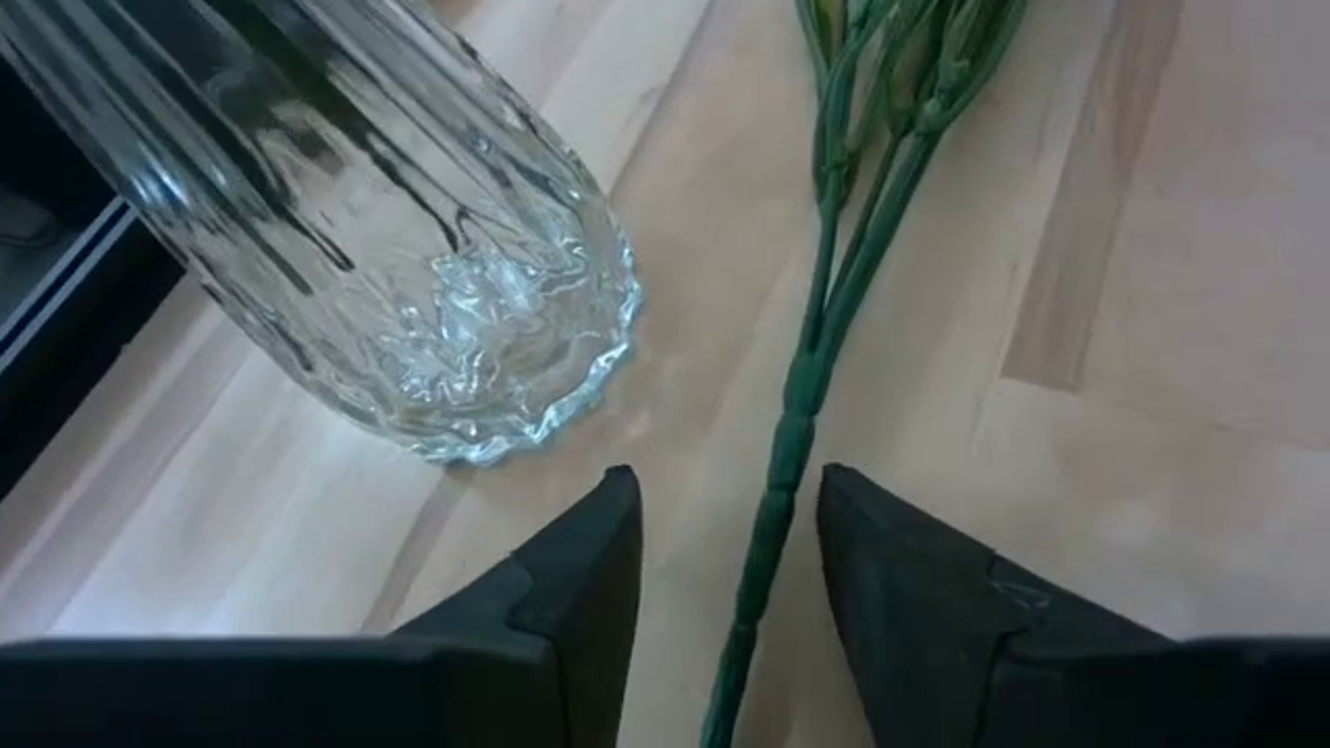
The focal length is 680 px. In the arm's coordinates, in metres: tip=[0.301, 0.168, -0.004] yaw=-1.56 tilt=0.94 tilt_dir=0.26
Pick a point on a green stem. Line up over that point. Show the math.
Green stem: pixel (801, 395)
Spot straight below the gripper: (744, 512)
Offset right in the image ≈ 0.012 m
Offset up in the image ≈ 0.020 m
Image right, in the arm's axes = (cos(yaw), sin(yaw)) = (cos(-1.56), sin(-1.56)) = (0.011, -1.000)
Image up, in the arm's axes = (-sin(yaw), cos(yaw)) = (1.000, 0.011)
Move = offset right * image right + offset up * image up = 0.012 * (0.011, -1.000) + 0.020 * (1.000, 0.011) = (0.020, -0.012) m
Target = tip + move = (0.301, 0.168) + (0.020, -0.012) = (0.321, 0.156) m
Distance to move = sqrt(0.020^2 + (-0.012)^2) = 0.023 m
Lined up before moving (within 0.02 m)? 0.023 >= 0.02, so no
